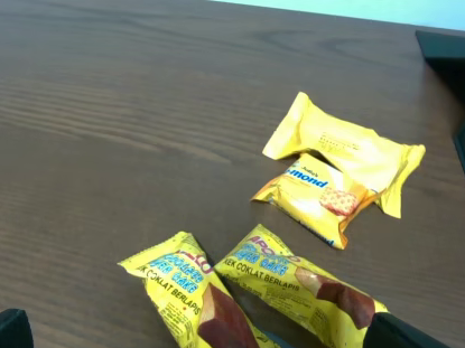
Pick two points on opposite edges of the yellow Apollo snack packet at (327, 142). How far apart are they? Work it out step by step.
Actual size ≈ 10.8 cm
Edges: (282, 120), (404, 179)
Size in pixels = sqrt((404 - 282)^2 + (179 - 120)^2) = 136 px
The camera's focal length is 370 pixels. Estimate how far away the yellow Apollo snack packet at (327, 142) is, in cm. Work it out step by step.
Depth = focal length * actual size / size in pixels = 370 * 10.8 / 136 = 29.4 cm
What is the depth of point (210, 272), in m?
0.210
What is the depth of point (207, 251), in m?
0.256
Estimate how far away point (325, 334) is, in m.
0.202
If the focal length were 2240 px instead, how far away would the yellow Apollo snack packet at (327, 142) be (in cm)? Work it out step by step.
Depth = focal length * actual size / size in pixels = 2240 * 10.8 / 136 = 177.9 cm
